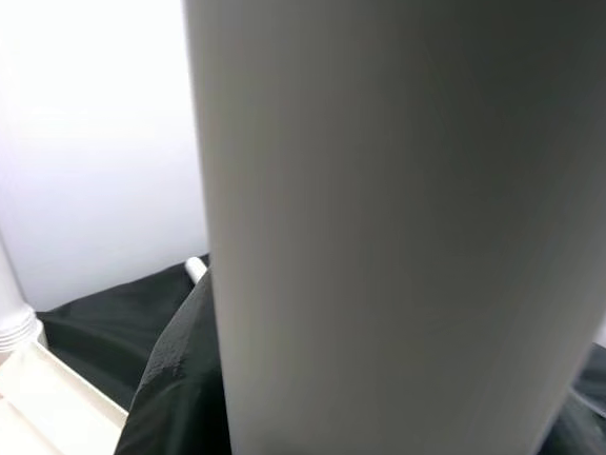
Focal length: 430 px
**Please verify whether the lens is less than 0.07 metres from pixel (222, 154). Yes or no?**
Yes.

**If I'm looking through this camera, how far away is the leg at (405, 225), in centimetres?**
4.6 centimetres.

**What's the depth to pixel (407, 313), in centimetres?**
5.0 centimetres.

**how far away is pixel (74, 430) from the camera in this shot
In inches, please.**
14.2 inches.

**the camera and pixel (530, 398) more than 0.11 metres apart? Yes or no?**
No.

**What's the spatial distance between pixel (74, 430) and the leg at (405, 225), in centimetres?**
41.6 centimetres.

